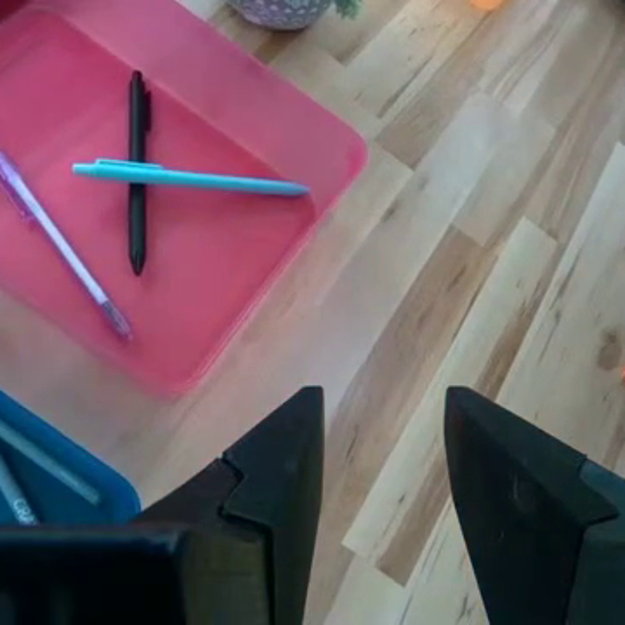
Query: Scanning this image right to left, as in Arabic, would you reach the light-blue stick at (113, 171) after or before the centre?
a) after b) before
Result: a)
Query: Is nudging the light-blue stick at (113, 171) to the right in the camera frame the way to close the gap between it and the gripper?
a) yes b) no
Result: a)
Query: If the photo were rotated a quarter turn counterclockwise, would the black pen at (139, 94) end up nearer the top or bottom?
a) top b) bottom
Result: b)
